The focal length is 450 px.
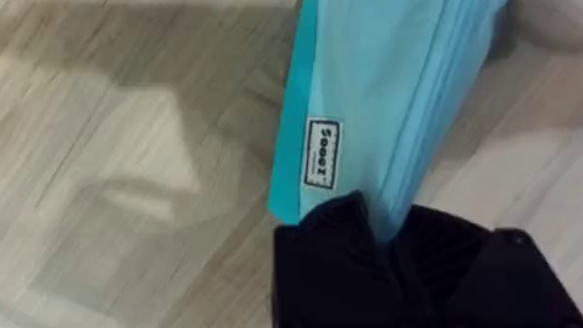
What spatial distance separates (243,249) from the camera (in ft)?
0.843

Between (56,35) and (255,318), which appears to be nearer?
(56,35)

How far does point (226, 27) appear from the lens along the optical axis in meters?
0.235

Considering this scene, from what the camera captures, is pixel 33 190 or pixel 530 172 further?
pixel 530 172

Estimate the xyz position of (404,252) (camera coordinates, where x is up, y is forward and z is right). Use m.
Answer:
(-0.032, 0.165, 0.041)

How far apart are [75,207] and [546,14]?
0.971 feet

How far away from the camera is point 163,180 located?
0.782 ft

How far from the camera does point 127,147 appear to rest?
0.231 metres

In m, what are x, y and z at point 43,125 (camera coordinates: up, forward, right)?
(0.019, 0.218, -0.123)

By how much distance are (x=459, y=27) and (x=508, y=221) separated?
181mm

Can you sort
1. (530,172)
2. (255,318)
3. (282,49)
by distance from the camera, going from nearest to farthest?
1. (282,49)
2. (255,318)
3. (530,172)

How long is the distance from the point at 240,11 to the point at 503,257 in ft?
0.554

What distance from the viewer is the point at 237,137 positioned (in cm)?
24.6

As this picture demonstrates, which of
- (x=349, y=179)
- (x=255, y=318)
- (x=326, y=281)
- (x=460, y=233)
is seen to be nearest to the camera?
(x=326, y=281)

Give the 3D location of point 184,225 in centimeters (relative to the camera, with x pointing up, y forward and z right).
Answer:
(-3.4, 24.5, -6.0)

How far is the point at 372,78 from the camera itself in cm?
18.5

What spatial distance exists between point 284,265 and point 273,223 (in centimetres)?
11.4

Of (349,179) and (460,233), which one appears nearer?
(460,233)

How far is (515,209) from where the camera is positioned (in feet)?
1.000

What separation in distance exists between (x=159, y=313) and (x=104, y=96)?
12.4 cm

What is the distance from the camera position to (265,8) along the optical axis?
239mm

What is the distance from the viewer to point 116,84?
22.4 cm

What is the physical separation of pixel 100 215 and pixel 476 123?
0.747 feet
